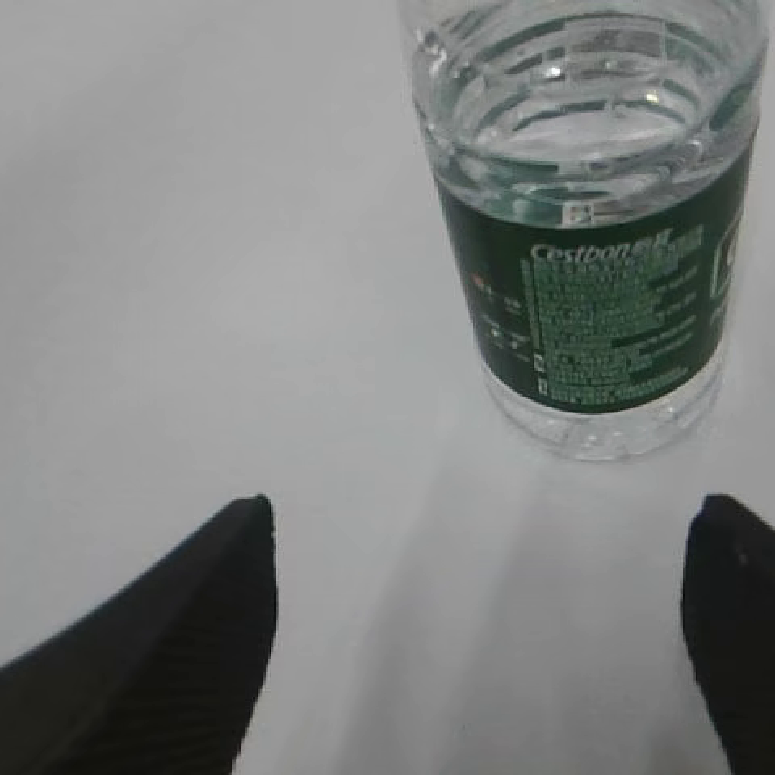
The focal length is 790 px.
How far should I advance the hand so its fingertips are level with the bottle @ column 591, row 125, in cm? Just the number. 2.8
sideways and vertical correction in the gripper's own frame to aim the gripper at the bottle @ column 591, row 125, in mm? right 19, up 55
